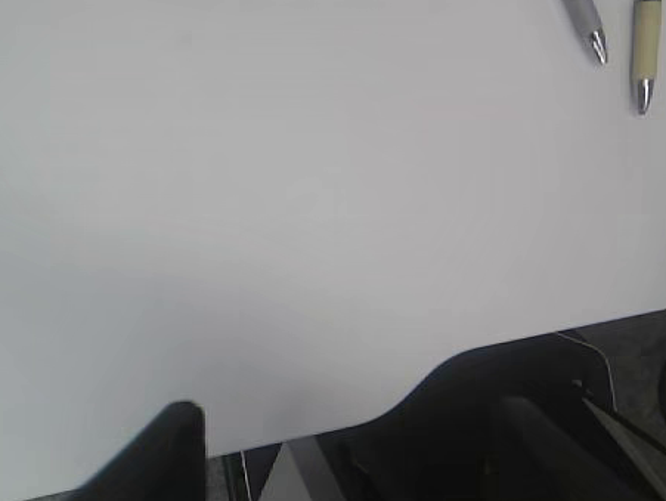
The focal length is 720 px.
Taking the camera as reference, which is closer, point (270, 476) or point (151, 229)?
point (151, 229)

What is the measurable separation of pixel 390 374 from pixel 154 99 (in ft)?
0.541

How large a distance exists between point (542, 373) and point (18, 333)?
661mm

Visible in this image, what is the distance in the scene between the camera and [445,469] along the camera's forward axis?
0.700 m

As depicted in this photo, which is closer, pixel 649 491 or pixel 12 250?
pixel 12 250

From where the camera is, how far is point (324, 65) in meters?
0.333

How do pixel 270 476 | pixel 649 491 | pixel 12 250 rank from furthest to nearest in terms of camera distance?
pixel 270 476 → pixel 649 491 → pixel 12 250

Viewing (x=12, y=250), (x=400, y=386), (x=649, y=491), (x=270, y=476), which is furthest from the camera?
(x=270, y=476)

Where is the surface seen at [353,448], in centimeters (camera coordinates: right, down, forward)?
(2.2, 21.4, 78.4)

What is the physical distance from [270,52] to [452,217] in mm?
114

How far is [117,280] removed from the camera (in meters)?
0.319

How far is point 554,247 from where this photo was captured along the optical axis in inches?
14.05

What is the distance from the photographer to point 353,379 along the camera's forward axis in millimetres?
340

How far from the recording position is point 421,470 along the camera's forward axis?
70.0cm

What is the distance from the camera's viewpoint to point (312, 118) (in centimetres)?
33.3

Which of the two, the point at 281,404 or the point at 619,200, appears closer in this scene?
the point at 281,404

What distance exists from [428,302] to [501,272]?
0.128 feet

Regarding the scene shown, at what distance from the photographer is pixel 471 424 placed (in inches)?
29.29

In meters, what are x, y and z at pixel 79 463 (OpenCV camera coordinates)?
(-0.111, 0.093, 0.317)

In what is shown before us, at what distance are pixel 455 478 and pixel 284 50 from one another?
1.620ft

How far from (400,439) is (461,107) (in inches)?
18.70

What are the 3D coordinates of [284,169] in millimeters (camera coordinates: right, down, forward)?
(-22, -37, 331)

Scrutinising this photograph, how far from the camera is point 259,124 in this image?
1.078 ft
